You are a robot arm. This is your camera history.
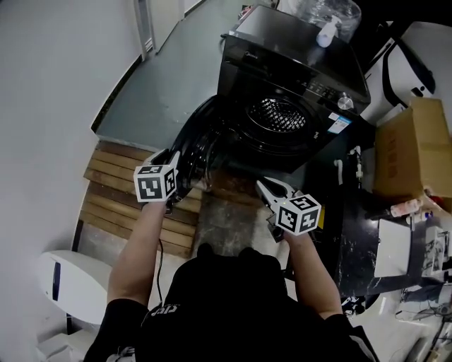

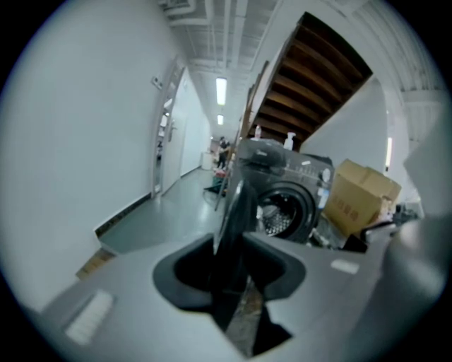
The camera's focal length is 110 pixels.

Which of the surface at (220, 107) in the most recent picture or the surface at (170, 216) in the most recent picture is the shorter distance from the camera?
the surface at (170, 216) in the most recent picture
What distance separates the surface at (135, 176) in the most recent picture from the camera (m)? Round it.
0.97 meters
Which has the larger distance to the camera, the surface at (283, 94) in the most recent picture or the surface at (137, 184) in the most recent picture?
the surface at (283, 94) in the most recent picture
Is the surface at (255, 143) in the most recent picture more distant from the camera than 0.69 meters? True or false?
false
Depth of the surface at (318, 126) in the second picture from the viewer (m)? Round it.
1.49 meters
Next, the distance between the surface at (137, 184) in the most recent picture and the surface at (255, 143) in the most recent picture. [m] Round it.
1.31 meters
